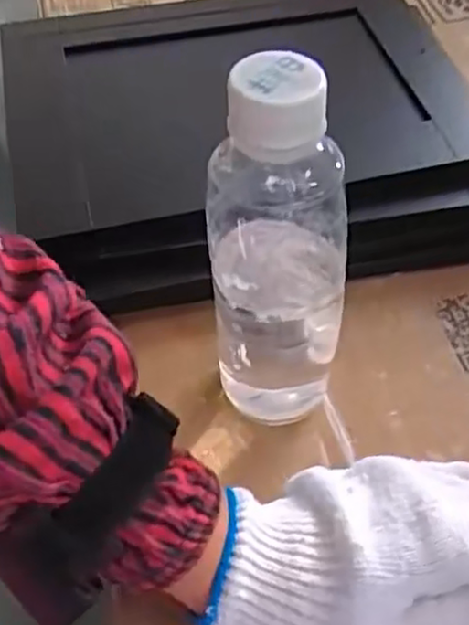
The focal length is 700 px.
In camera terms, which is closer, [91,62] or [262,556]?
[262,556]

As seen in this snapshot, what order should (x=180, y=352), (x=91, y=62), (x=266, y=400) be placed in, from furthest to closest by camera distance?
(x=91, y=62)
(x=180, y=352)
(x=266, y=400)

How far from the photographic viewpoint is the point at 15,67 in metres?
0.487

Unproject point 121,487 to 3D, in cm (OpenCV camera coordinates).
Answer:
(-4.0, 6.2, 25.8)

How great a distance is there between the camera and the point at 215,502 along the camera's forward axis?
269mm

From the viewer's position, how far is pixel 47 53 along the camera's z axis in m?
0.475

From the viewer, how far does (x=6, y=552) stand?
11.01 inches

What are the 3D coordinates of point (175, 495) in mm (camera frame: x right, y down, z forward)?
(-21, 67, 260)

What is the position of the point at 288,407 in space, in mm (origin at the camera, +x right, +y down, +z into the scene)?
(27, 47, 348)

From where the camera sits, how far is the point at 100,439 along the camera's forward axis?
257 mm

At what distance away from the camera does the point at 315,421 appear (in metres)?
0.353

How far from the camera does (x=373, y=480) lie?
0.956ft

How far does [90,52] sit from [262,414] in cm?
28.1

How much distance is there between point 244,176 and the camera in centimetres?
27.1

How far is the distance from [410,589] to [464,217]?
0.710ft

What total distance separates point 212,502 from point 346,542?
5.2cm

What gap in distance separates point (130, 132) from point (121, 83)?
5.5 centimetres

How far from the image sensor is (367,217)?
38.8cm

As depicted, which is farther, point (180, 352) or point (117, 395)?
point (180, 352)

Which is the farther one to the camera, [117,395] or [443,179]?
[443,179]

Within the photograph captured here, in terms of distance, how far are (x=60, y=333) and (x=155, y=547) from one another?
87 millimetres

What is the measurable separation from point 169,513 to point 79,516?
0.103 feet

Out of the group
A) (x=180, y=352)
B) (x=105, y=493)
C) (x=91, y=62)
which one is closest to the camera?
(x=105, y=493)
